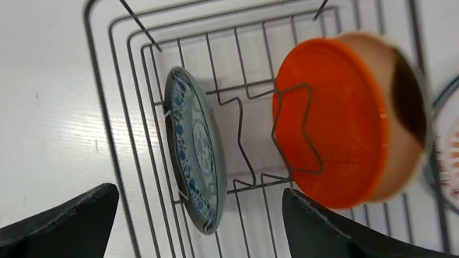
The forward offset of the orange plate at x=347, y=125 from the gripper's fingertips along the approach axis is 0.088 meters.
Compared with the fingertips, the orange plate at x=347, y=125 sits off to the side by 0.111 meters right.
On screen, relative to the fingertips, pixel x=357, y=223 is lower.
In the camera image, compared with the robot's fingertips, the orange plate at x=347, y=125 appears higher.
